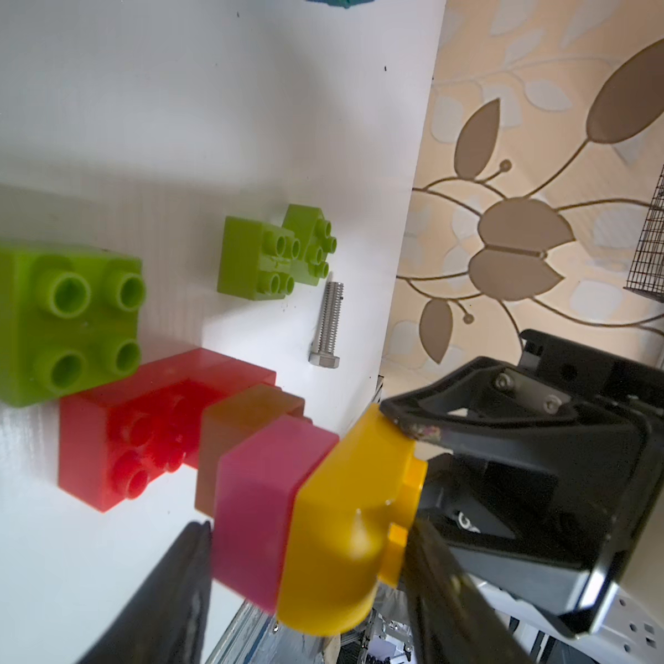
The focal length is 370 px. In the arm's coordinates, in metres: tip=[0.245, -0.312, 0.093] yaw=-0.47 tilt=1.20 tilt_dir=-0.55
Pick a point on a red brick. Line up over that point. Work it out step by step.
Red brick: at (118, 442)
Going straight down, the gripper lands at: (147, 476)
Gap right in the image ≈ -0.003 m
Gap up in the image ≈ 0.015 m
Image right, in the arm's axes = (cos(yaw), sin(yaw)) = (cos(-0.47), sin(-0.47)) = (0.892, -0.453)
Image up, in the arm's axes = (-sin(yaw), cos(yaw)) = (0.453, 0.892)
Move = gap right × image right + gap up × image up = -0.003 × (0.892, -0.453) + 0.015 × (0.453, 0.892) = (0.004, 0.015) m
New position = tip + move = (0.245, -0.312) + (0.004, 0.015) = (0.249, -0.297) m
Distance to move = √(0.004² + 0.015²) = 0.016 m
Already lined up (within 0.02 m)? 0.016 < 0.02, so yes
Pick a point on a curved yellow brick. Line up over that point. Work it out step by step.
Curved yellow brick: at (348, 517)
Going straight down, the gripper lands at: (147, 476)
Gap right in the image ≈ -0.003 m
Gap up in the image ≈ 0.019 m, after correcting for the viewing angle (in raw pixels, the point is below the landing spot)
Image right, in the arm's axes = (cos(yaw), sin(yaw)) = (cos(-0.47), sin(-0.47)) = (0.892, -0.453)
Image up, in the arm's axes = (-sin(yaw), cos(yaw)) = (0.453, 0.892)
Move = gap right × image right + gap up × image up = -0.003 × (0.892, -0.453) + 0.019 × (0.453, 0.892) = (0.006, 0.018) m
New position = tip + move = (0.245, -0.312) + (0.006, 0.018) = (0.251, -0.294) m
Distance to move = √(0.006² + 0.018²) = 0.019 m
Already lined up (within 0.02 m)? 0.019 < 0.02, so yes
